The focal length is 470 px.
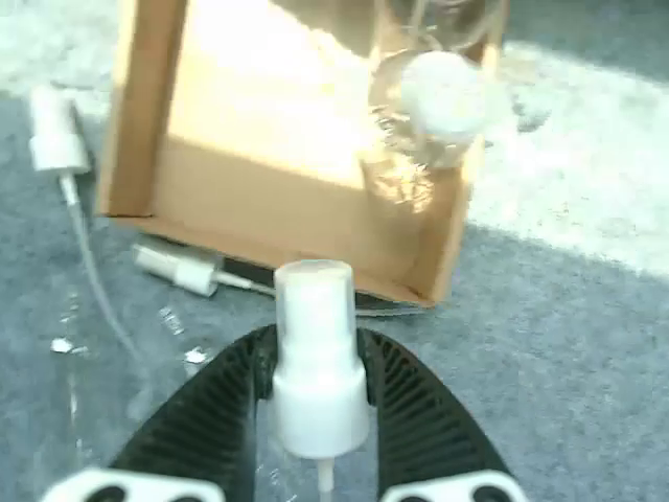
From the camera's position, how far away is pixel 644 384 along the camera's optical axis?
26.4 cm

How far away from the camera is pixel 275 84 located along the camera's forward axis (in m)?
0.240

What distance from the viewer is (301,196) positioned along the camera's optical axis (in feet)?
0.806

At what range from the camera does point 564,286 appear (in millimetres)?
256

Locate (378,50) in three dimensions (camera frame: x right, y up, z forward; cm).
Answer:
(1.6, 10.2, 24.0)

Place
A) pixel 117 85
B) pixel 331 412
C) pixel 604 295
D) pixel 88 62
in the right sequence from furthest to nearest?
pixel 604 295
pixel 88 62
pixel 117 85
pixel 331 412

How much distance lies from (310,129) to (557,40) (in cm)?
13.7

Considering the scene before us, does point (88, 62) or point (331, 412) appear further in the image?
point (88, 62)

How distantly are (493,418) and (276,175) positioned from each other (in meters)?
0.178

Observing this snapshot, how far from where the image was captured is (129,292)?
246 mm

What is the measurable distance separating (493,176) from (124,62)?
0.599 feet

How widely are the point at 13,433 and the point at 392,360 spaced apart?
0.802ft

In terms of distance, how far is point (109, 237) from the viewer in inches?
9.58

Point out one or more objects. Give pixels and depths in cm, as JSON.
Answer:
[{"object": "cardboard box", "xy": [136, 126], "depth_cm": 21.5}]

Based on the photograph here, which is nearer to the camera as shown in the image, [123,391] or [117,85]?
[117,85]

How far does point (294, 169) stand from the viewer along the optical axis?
0.802 feet

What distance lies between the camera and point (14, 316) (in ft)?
0.804

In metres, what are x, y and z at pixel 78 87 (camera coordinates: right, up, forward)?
(-0.134, 0.082, 0.237)
